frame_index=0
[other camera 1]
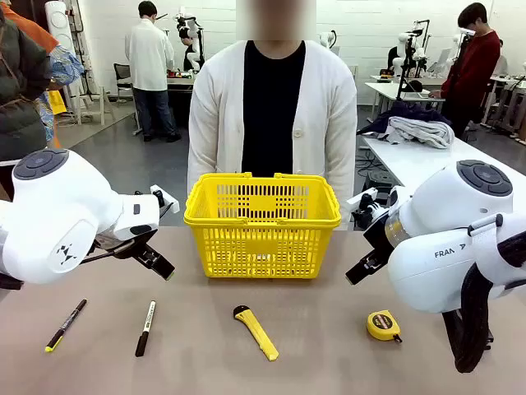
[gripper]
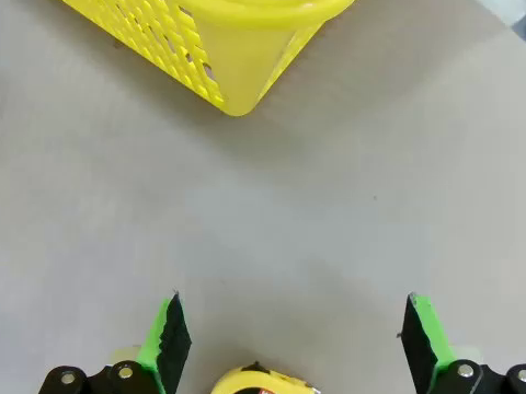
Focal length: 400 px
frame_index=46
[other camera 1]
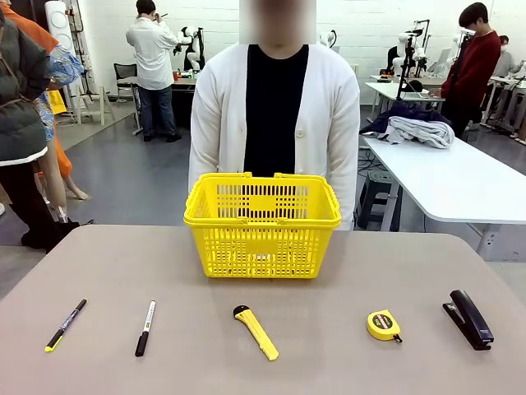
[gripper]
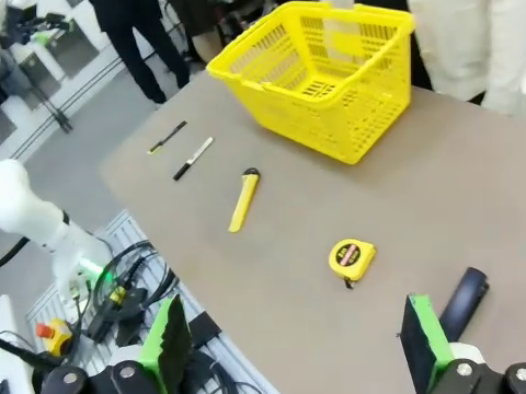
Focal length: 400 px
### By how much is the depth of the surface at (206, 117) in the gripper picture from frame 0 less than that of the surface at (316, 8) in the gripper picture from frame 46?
46.1 cm.

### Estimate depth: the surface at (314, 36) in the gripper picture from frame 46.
80.0 cm.

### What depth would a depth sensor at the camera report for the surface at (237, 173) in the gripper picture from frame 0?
26.0 cm.

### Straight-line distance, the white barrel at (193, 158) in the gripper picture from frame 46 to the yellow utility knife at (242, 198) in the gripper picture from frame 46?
29.1 cm.

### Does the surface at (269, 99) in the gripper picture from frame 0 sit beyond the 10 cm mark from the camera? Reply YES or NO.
YES.

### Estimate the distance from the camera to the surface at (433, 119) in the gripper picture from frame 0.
25.5 cm.

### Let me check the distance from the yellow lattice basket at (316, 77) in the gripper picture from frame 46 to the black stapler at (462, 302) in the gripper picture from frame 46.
63.5 cm.

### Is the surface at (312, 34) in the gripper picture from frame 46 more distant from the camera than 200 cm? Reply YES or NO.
NO.

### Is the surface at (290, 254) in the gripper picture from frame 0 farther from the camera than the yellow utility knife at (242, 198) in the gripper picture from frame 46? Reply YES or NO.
NO.

